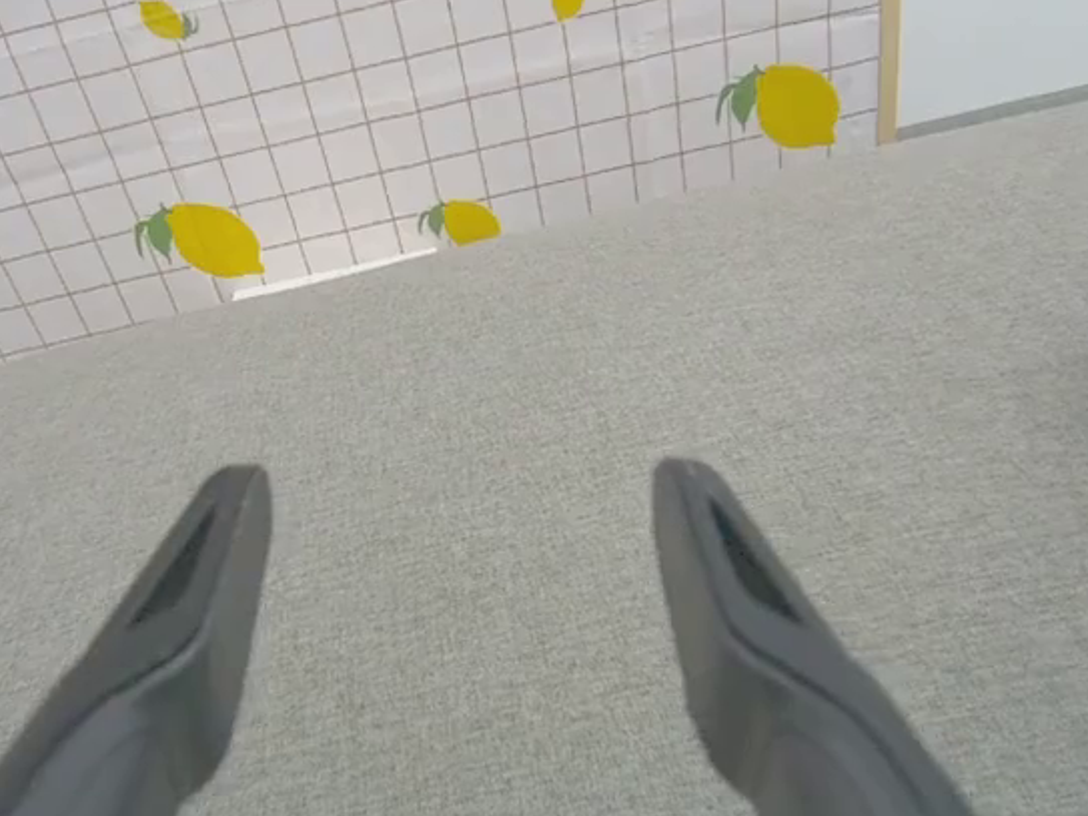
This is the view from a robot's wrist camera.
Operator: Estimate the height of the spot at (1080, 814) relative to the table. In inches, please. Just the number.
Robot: 0.0
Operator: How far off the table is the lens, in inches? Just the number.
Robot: 8.1
